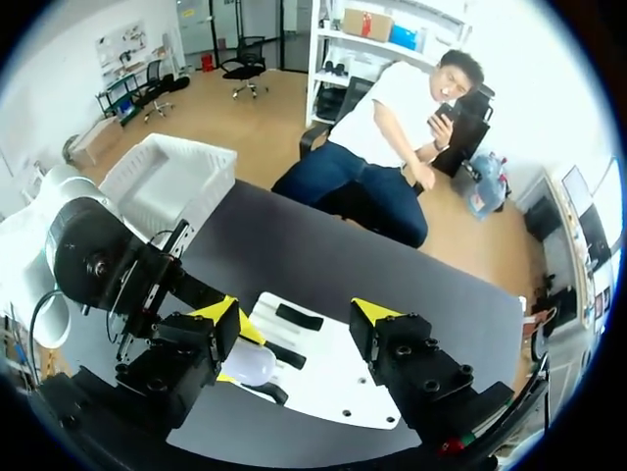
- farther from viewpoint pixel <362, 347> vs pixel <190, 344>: pixel <362, 347>
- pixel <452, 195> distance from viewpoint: 151.2 centimeters
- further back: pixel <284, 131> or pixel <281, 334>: pixel <284, 131>
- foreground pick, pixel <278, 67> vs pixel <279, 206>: pixel <279, 206>
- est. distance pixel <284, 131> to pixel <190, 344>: 202.0 centimeters
